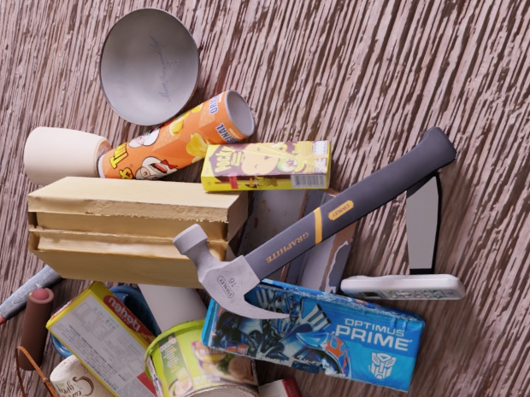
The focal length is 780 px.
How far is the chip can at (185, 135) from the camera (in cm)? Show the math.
Edges: (99, 176), (246, 102)
Actual span across the view ≈ 21.4 cm
Span in pixels = sqrt((246 - 99)^2 + (176 - 102)^2) = 165 px
Depth = focal length * actual span / span in pixels = 780 * 21.4 / 165 = 101.2 cm
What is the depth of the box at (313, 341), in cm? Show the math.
Edges: (207, 307), (417, 357)
Actual span across the view ≈ 24.6 cm
Span in pixels = sqrt((417 - 207)^2 + (357 - 307)^2) = 216 px
Depth = focal length * actual span / span in pixels = 780 * 24.6 / 216 = 88.8 cm
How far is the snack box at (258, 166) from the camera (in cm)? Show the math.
Edges: (202, 168), (330, 164)
Actual span across the view ≈ 15.3 cm
Span in pixels = sqrt((330 - 202)^2 + (168 - 164)^2) = 128 px
Depth = focal length * actual span / span in pixels = 780 * 15.3 / 128 = 93.2 cm
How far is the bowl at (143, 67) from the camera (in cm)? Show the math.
Edges: (148, 8), (148, 126)
Actual span across the view ≈ 15.3 cm
Span in pixels = 126 - 8 = 118 px
Depth = focal length * actual span / span in pixels = 780 * 15.3 / 118 = 101.1 cm
